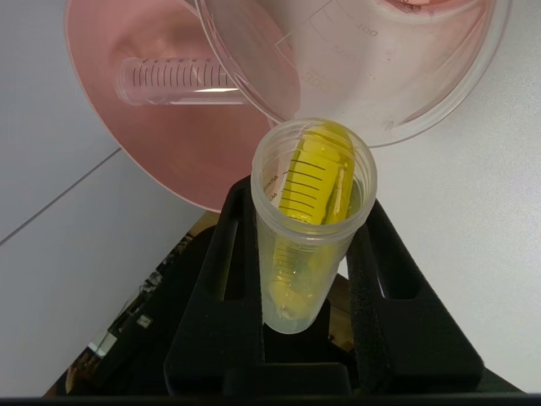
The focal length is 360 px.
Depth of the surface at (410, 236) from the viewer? The depth is 282 millimeters.
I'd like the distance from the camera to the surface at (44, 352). Looks like 499 millimeters.
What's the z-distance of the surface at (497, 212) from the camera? It's 227 millimeters away.
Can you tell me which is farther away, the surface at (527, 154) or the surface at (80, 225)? It's the surface at (80, 225).
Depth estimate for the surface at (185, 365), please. Around 66 millimeters.
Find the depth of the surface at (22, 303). Roughly 405 millimeters from the viewpoint.
